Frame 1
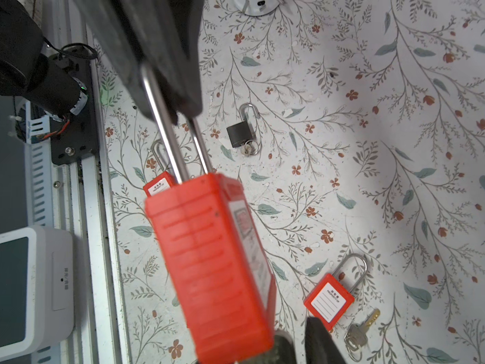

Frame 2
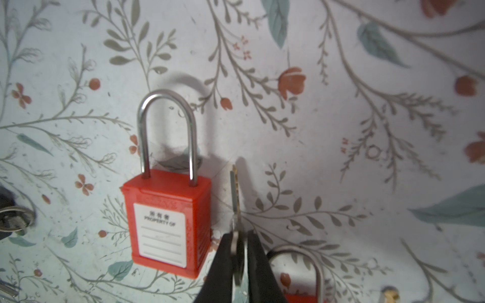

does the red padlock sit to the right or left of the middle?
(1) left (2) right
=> (1)
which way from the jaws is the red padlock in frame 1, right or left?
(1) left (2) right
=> (2)
